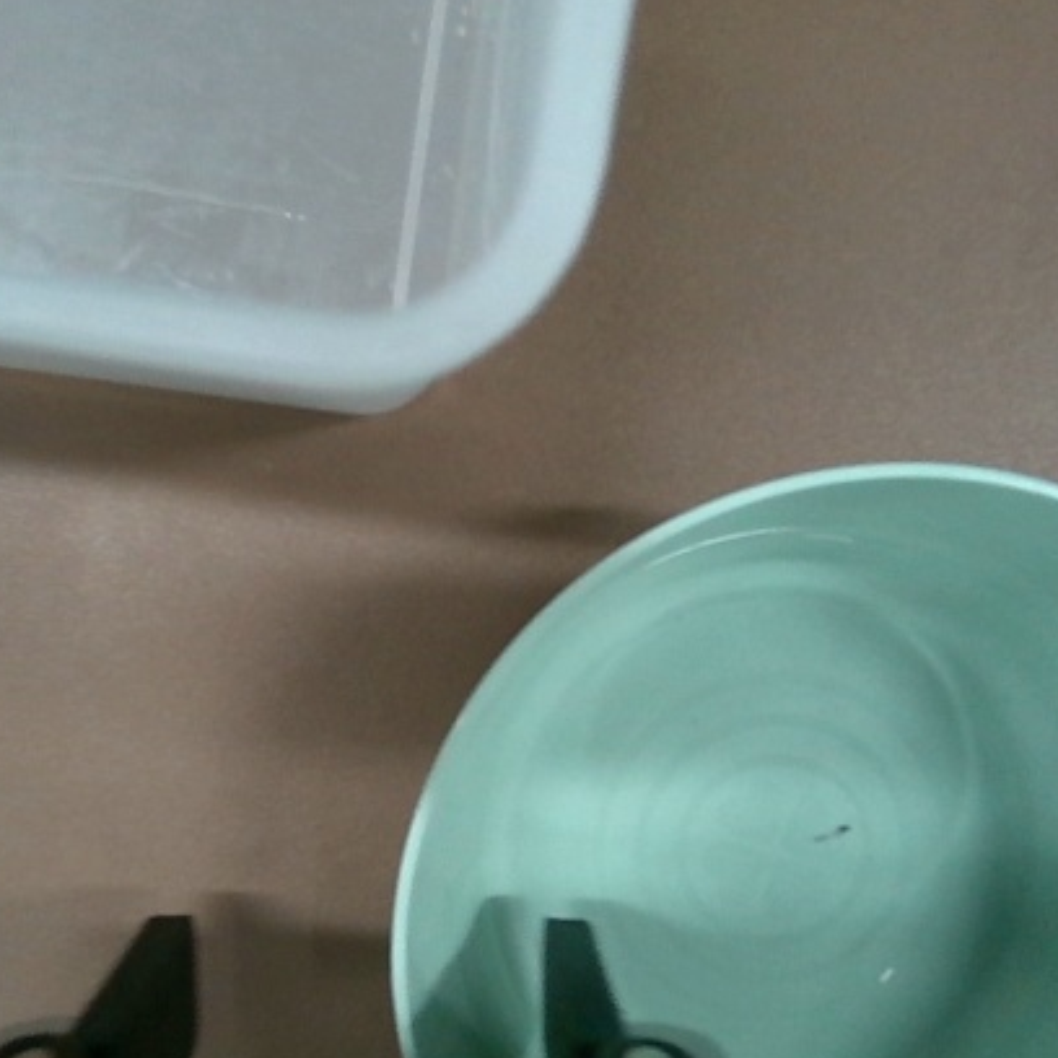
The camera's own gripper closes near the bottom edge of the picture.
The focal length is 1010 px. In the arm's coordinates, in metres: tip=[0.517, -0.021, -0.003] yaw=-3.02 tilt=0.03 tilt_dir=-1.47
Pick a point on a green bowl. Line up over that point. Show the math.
Green bowl: pixel (872, 753)
Spot straight below the gripper: (366, 998)
Offset right in the picture ≈ 0.083 m
Offset up in the picture ≈ 0.040 m
Picture right, in the arm's axes = (cos(yaw), sin(yaw)) = (cos(-3.02), sin(-3.02)) = (-0.993, -0.121)
Picture up, in the arm's axes = (-sin(yaw), cos(yaw)) = (0.121, -0.993)
Move = offset right × picture right + offset up × picture up = 0.083 × (-0.993, -0.121) + 0.040 × (0.121, -0.993) = (-0.078, -0.050) m
Target = tip + move = (0.517, -0.021) + (-0.078, -0.050) = (0.439, -0.071) m
Distance to move = √((-0.078)² + (-0.050)²) = 0.093 m
Already lined up (within 0.02 m)? 0.093 ≥ 0.02, so no
